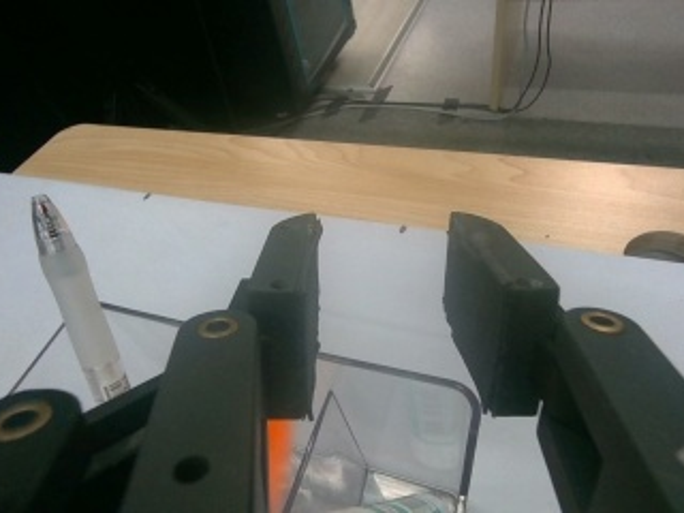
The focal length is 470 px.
From the camera's point of view, is the frosted pen located at <75, 300> or the spot at <529, 430> farther away? Answer in JSON.

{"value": "spot at <529, 430>"}

From the frosted pen located at <75, 300>, how far is the spot at <54, 114> in centimetres? Round it. Answer in JSON.

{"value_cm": 139}

Which would the camera see as farther away: the spot at <135, 195> or the spot at <86, 176>? Answer in JSON.

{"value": "spot at <86, 176>"}

So how far away from us is the spot at <306, 54> in this picture in centimetres? Round it. Answer in JSON.

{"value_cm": 152}

Find the depth of the spot at <680, 86>. Use centimetres. Round it. Answer in JSON.

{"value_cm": 140}

